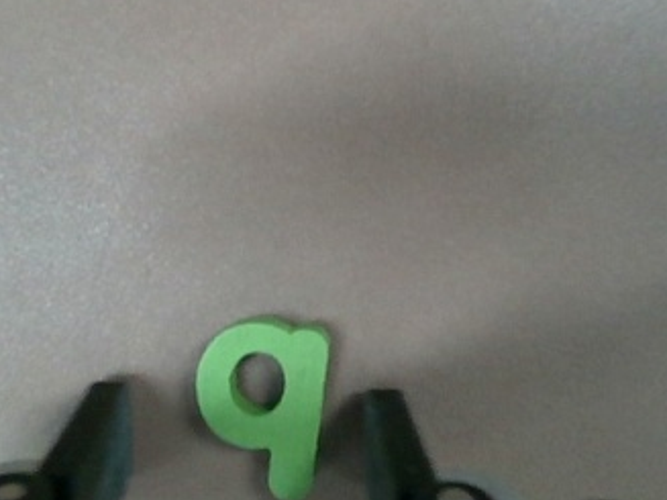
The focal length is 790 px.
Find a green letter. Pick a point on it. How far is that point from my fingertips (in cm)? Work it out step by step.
Where the fingertips would meet: at (246, 448), depth: about 16.4 cm
Green letter: at (286, 427), depth: about 14.9 cm
Ahead = object depth - fingertip depth = 14.9 - 16.4 = -1.5 cm
Right of the fingertips: about 0.9 cm
Down from the fingertips: about -1.0 cm
Straight-line distance = sqrt(ahead^2 + right^2 + down^2) = sqrt((-1.5)^2 + 0.9^2 + (-1.0)^2) = 2.0 cm
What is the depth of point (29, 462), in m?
0.157
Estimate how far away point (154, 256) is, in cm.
15.8
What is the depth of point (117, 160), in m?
0.159
